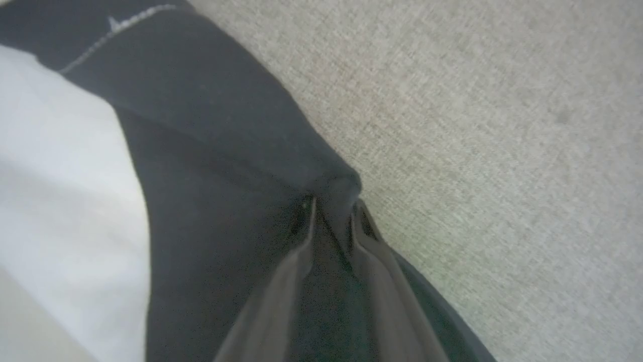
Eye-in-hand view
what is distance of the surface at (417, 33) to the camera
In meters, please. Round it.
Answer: Approximately 0.09 m.
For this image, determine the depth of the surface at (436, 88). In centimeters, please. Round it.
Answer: Maybe 9 cm.
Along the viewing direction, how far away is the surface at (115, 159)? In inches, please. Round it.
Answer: The surface at (115, 159) sits about 4 in away.
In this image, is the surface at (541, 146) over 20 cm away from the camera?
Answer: No.
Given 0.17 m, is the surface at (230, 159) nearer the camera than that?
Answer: Yes.
